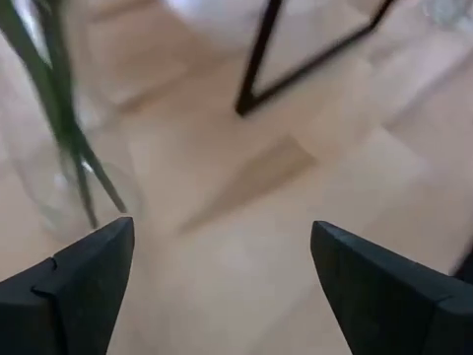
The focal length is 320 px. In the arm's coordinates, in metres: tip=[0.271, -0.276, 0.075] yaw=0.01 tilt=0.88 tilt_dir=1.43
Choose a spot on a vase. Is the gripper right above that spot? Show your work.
Vase: at (45, 168)
Where the gripper would land: (193, 281)
Offset right in the picture: about -0.092 m
Offset up in the picture: about 0.067 m
Picture right, in the arm's axes = (cos(yaw), sin(yaw)) = (cos(0.01), sin(0.01)) = (1.000, 0.010)
Picture up, in the arm's axes = (-sin(yaw), cos(yaw)) = (-0.010, 1.000)
Move = offset right * picture right + offset up * picture up = -0.092 * (1.000, 0.010) + 0.067 * (-0.010, 1.000) = (-0.093, 0.066) m
New position = tip + move = (0.271, -0.276) + (-0.093, 0.066) = (0.178, -0.210) m
Distance to move = sqrt((-0.093)^2 + 0.066^2) = 0.114 m
Lined up (within 0.02 m)? 0.114 >= 0.02, so no
